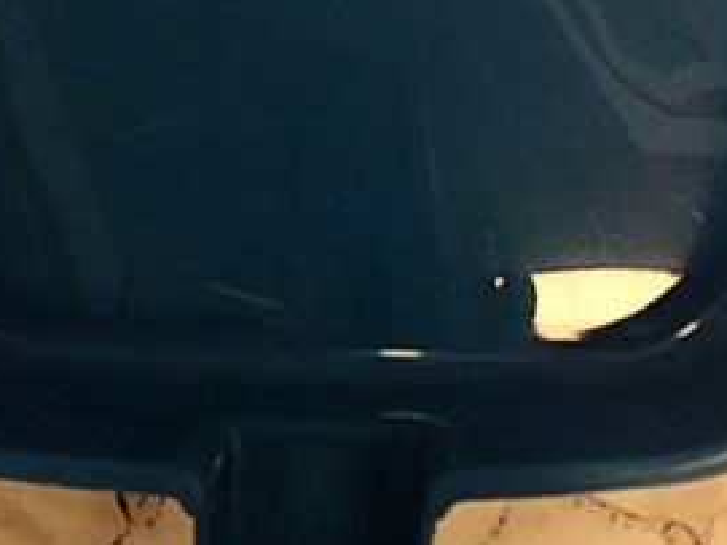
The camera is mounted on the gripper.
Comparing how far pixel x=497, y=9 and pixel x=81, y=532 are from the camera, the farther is pixel x=81, y=532.
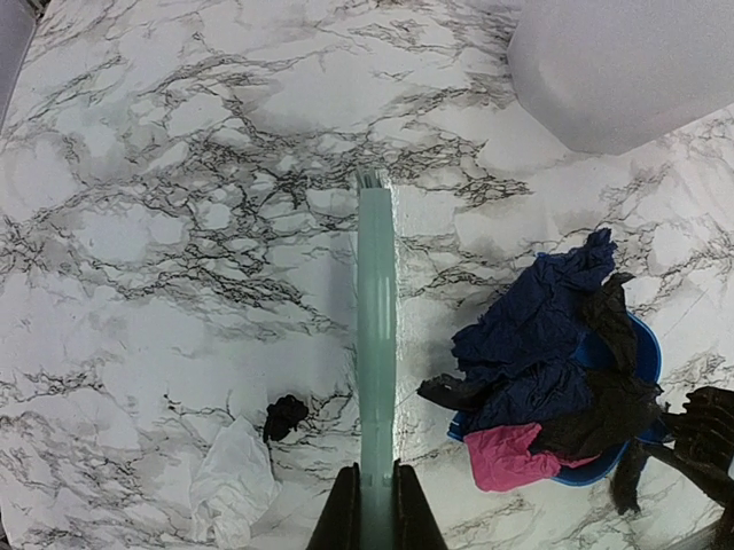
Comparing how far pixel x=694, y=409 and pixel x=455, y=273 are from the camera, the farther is pixel x=455, y=273.
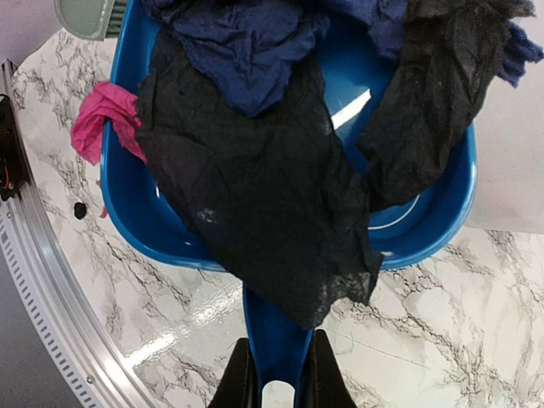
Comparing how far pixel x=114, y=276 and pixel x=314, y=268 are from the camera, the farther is pixel x=114, y=276.
